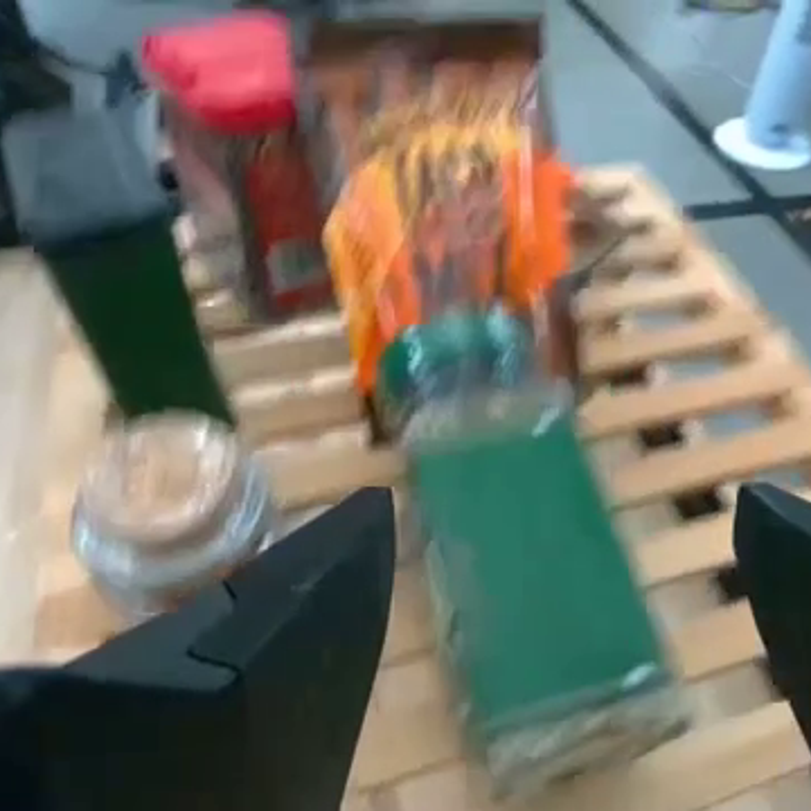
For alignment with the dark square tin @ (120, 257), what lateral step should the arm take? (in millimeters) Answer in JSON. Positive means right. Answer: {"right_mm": -96}
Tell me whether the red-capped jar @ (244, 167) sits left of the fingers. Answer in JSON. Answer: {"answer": true}
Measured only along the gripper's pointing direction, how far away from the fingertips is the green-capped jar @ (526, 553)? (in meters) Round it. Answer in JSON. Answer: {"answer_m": 0.04}
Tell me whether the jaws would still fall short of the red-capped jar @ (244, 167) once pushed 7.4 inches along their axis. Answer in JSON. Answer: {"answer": false}
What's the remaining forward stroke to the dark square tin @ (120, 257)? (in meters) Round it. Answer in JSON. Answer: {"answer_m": 0.07}
